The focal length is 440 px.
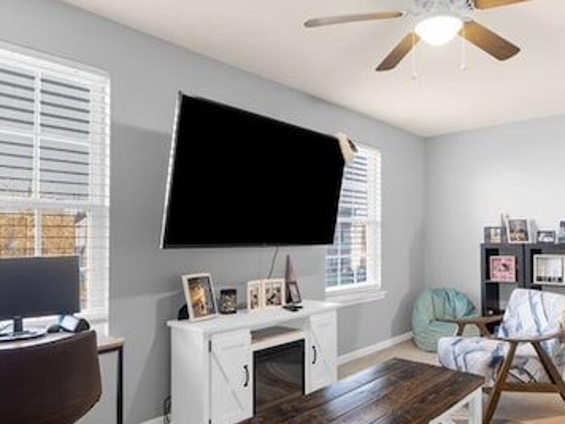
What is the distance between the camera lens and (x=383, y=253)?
4.63 m

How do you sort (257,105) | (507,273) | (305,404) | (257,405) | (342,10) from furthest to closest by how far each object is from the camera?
(507,273), (257,105), (257,405), (342,10), (305,404)

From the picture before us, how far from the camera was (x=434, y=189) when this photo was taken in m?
5.17

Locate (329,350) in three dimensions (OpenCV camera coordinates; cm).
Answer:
(38, 107, 335)

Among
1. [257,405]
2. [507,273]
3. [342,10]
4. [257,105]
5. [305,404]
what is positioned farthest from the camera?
[507,273]

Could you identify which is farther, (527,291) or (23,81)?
(527,291)

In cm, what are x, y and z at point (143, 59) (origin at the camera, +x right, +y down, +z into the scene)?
(-82, -94, 296)

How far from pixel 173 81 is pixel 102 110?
508 mm

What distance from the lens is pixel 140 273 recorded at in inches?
113

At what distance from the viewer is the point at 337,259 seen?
4.26m

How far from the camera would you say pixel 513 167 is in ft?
14.6

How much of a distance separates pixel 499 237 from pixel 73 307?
12.9ft

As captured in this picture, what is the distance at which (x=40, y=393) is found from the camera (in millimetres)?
1705

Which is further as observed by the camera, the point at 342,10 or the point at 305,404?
the point at 342,10

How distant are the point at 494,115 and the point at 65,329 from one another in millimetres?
4040

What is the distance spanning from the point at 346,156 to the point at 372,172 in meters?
1.13

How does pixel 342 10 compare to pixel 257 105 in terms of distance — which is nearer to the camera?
pixel 342 10

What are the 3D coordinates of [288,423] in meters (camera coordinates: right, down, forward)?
(0.03, 0.85, 1.75)

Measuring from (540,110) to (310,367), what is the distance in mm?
3250

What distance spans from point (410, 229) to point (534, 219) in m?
1.35

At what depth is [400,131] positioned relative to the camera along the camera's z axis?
16.1 feet

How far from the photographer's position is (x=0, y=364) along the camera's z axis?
1641 mm

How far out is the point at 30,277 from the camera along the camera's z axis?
7.35 ft
